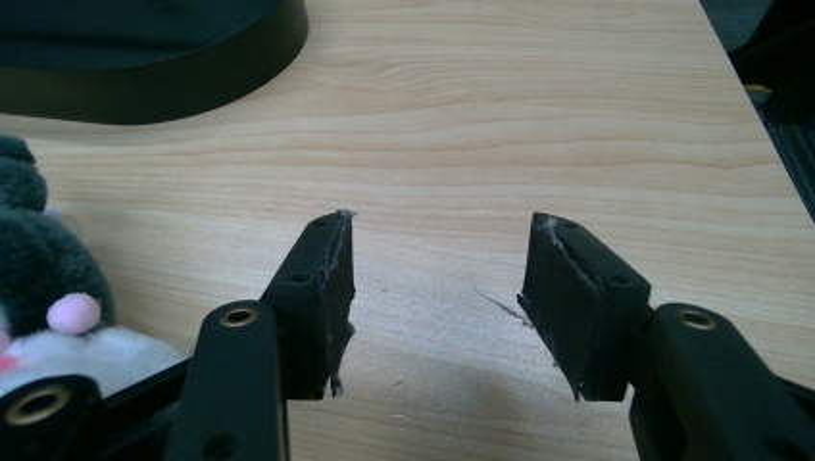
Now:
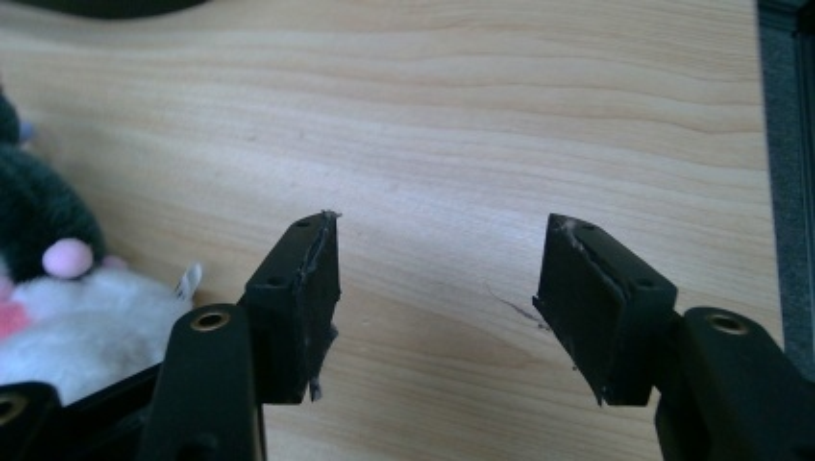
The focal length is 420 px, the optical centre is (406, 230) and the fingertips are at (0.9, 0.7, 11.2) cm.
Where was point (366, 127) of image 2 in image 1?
[383, 191]
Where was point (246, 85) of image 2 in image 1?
[265, 164]
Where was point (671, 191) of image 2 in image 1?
[703, 222]
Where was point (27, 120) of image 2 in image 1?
[55, 209]
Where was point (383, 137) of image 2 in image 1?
[401, 198]
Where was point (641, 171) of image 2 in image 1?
[666, 207]
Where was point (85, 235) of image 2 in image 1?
[96, 294]
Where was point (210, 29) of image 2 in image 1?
[232, 123]
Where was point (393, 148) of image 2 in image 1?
[412, 207]
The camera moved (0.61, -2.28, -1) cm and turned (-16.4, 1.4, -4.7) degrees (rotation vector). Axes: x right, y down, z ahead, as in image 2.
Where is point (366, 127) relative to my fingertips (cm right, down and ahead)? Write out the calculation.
Same point in image 1: (383, 191)
Lens distortion: small
Without the rotation = (383, 191) rotated by (16.4, -1.4, 4.7) degrees = (379, 60)
Disparity in y = 60 - 127 = -67 px
Pixels from centre = 60 - 230 = -170 px
Depth = (focal length * move down - pixels from centre * move ahead) / disparity = (420 * (-2.28) - (-170) * (-1)) / (-67) = (-957.6 - 170) / (-67) = -1127.6 / (-67) = 16.8 cm
Right of the camera = (x - centre x) * depth / focal length = (366 - 406) * 16.8 / 420 = -1.6 cm
Down from the camera = (y - centre y) * depth / focal length = (127 - 230) * 16.8 / 420 = -4.1 cm
Offset = (right, down, depth) - fingertips = (-1.6, -4.1, 16.8) - (0.9, 0.7, 11.2) = (-2.5, -4.8, 5.6) cm
Is that point where the fingertips would close? no
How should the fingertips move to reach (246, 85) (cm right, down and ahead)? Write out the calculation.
Same point in image 1: (265, 164)
Lens distortion: small
Without the rotation = (265, 164) rotated by (16.4, -1.4, 4.7) degrees = (251, 16)
Disparity in y = 16 - 85 = -69 px
Pixels from centre = 16 - 230 = -214 px
Depth = (focal length * move down - pixels from centre * move ahead) / disparity = (420 * (-2.28) - (-214) * (-1)) / (-69) = (-957.6 - 214) / (-69) = -1171.6 / (-69) = 17.0 cm
Right of the camera = (x - centre x) * depth / focal length = (246 - 406) * 17.0 / 420 = -6.5 cm
Down from the camera = (y - centre y) * depth / focal length = (85 - 230) * 17.0 / 420 = -5.9 cm
Offset = (right, down, depth) - fingertips = (-6.5, -5.9, 17.0) - (0.9, 0.7, 11.2) = (-7.4, -6.6, 5.8) cm
Is that point where the fingertips would close? no
